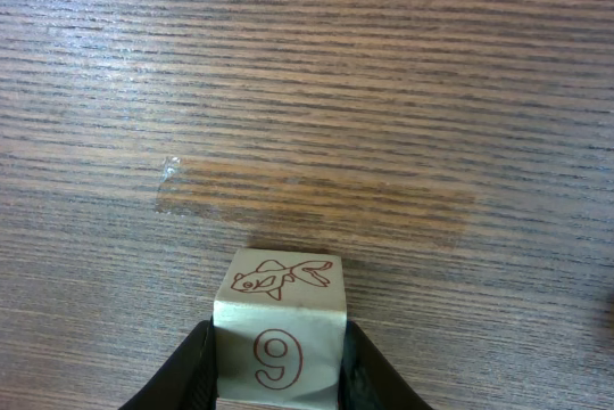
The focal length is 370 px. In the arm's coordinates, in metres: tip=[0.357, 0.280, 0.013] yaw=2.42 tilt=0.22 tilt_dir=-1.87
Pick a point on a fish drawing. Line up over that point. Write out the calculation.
Fish drawing: pixel (266, 279)
Where the gripper would land: (278, 339)
Offset right in the image ≈ -0.003 m
Offset up in the image ≈ 0.016 m
Image right, in the arm's axes = (cos(yaw), sin(yaw)) = (cos(2.42), sin(2.42)) = (-0.751, 0.661)
Image up, in the arm's axes = (-sin(yaw), cos(yaw)) = (-0.661, -0.751)
Move = offset right · image right + offset up · image up = -0.003 · (-0.751, 0.661) + 0.016 · (-0.661, -0.751) = (-0.008, -0.014) m
Target = tip + move = (0.357, 0.280) + (-0.008, -0.014) = (0.349, 0.266) m
Distance to move = √((-0.008)² + (-0.014)²) = 0.016 m
Lined up before the move (within 0.02 m)? 0.016 < 0.02, so yes
